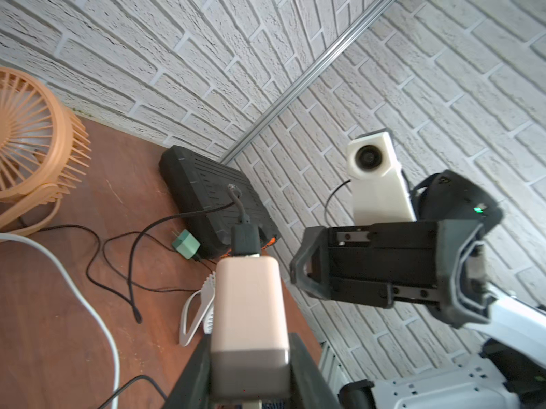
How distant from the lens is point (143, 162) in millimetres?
491

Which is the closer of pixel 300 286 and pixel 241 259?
pixel 241 259

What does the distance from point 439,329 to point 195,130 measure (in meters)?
0.85

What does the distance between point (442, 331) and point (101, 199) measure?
2.765 feet

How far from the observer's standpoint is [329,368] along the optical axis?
0.66m

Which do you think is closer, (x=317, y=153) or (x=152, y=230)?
(x=152, y=230)

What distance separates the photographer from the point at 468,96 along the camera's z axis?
26.30 inches

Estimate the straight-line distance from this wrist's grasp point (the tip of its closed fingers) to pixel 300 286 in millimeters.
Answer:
115

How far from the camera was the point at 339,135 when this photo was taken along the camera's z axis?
77.4cm

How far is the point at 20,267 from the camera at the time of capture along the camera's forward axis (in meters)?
0.22

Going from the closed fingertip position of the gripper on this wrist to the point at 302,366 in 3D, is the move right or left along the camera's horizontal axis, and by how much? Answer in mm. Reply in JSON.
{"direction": "right", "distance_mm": 18}

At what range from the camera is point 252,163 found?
874 mm

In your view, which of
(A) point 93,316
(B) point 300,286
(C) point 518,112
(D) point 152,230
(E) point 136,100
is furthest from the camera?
(C) point 518,112

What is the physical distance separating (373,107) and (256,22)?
412 mm

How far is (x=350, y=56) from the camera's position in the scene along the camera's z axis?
2.558ft

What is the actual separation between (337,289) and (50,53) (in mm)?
571

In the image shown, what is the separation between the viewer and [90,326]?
0.799 ft

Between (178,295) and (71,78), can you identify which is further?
(71,78)

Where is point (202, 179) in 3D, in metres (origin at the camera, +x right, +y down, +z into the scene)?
(-0.162, -0.052, 0.508)

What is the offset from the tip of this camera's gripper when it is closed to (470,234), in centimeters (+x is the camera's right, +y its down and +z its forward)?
(15.8, -3.1, 9.6)

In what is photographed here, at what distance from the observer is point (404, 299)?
0.21 metres

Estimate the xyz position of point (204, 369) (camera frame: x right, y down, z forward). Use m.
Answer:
(-0.022, 0.049, 0.069)

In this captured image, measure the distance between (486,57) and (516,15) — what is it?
0.10 meters

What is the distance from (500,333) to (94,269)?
1.718 feet

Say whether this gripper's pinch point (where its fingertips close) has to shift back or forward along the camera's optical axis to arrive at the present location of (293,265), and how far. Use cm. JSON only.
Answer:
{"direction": "forward", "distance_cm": 11.0}

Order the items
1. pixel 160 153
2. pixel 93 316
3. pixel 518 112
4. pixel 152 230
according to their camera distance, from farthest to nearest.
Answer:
pixel 518 112 → pixel 160 153 → pixel 152 230 → pixel 93 316

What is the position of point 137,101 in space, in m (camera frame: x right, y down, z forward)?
(-0.319, -0.225, 0.512)
